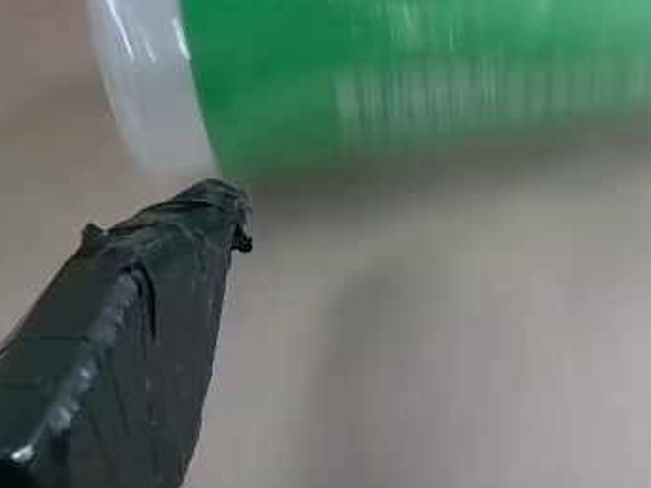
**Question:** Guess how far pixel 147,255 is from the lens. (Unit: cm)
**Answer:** 7.5 centimeters

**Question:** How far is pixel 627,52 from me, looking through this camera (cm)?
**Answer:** 11.7 centimeters

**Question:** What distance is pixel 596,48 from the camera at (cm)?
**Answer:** 11.6 centimeters

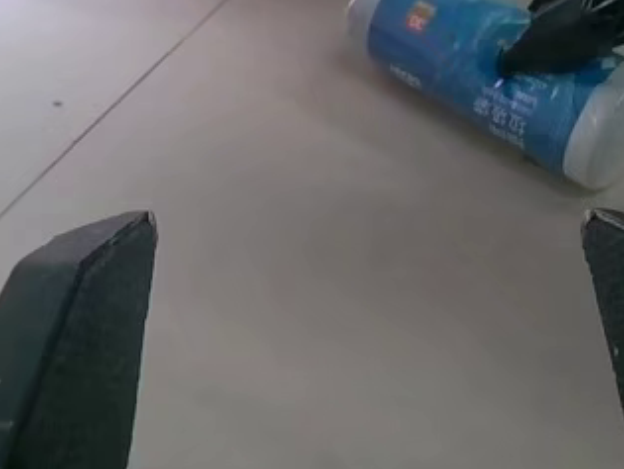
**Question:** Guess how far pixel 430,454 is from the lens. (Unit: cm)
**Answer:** 25.2 centimeters

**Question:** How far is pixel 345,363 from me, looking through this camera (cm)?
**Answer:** 27.7 centimeters

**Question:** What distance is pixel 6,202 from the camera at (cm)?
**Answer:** 34.6 centimeters

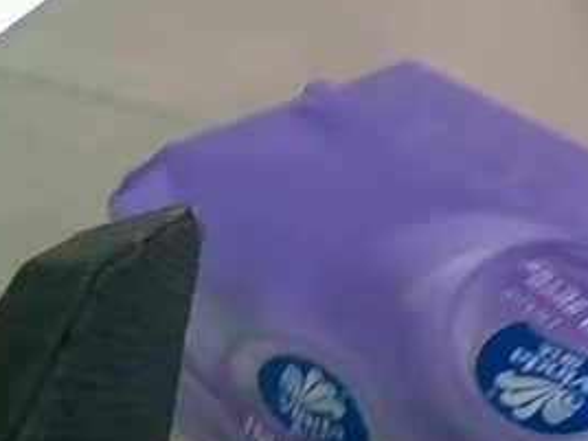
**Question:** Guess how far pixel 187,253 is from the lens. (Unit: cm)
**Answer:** 9.9 centimeters

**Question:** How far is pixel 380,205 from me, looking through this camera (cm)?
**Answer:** 16.2 centimeters

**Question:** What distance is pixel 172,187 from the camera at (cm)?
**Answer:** 17.3 centimeters

